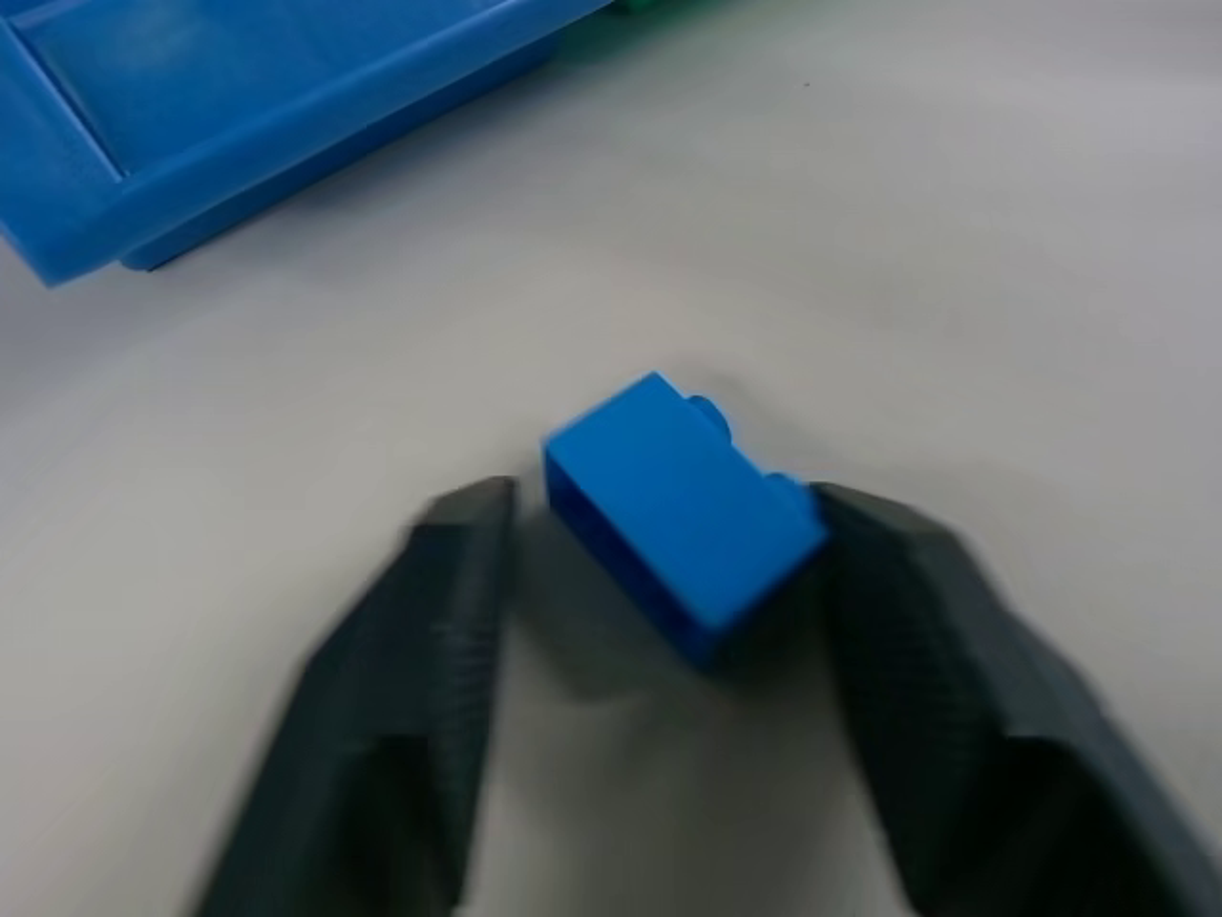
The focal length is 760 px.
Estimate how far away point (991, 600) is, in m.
0.072
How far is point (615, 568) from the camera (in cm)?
10.2
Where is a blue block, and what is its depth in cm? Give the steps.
Position in the image: (697, 533)
Edges: (588, 415), (769, 596)
Apparent size = √((769 − 588)² + (596 − 415)²) = 256 px
Actual size ≈ 3.3 cm
Depth = focal length × actual size ÷ apparent size = 760 × 3.3 ÷ 256 = 9.8 cm
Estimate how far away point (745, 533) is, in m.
0.091
